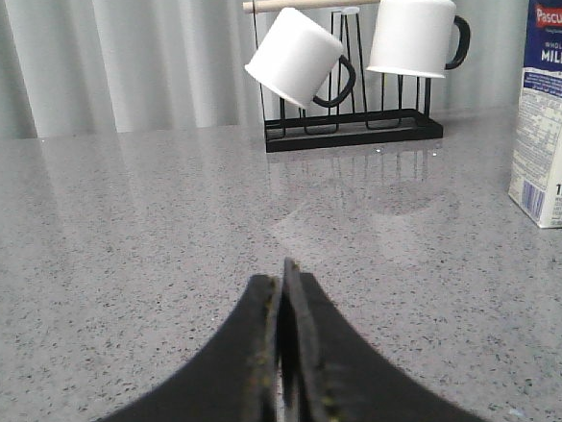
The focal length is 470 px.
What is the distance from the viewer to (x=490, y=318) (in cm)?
26.2

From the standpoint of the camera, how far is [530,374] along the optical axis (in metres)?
0.222

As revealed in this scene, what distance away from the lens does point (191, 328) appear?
27.2cm

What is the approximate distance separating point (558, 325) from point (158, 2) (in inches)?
26.86

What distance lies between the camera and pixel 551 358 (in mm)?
231

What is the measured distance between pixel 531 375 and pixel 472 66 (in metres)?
0.656

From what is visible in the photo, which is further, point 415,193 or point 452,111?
point 452,111

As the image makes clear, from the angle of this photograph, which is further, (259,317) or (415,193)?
(415,193)

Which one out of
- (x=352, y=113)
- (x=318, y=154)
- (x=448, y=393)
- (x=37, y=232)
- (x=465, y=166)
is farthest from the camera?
(x=352, y=113)

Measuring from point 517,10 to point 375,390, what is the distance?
2.654ft

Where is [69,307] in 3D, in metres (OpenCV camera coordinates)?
(-0.134, 0.061, 0.303)

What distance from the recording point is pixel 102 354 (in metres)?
0.258

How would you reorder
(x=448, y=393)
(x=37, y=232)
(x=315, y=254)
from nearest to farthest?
(x=448, y=393)
(x=315, y=254)
(x=37, y=232)

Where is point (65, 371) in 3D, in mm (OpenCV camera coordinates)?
(-111, 83, 248)

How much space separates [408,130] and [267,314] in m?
0.546

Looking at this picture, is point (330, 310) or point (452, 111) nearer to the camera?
point (330, 310)

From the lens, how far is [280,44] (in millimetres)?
526

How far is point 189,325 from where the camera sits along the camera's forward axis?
27.5 cm

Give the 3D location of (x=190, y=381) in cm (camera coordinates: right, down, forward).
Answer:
(-1.3, 2.5, 7.0)

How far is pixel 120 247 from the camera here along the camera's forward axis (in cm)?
37.7

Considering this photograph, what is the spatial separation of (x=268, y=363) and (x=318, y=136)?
595mm

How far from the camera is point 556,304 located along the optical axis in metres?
0.269

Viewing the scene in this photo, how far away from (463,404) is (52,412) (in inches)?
7.29
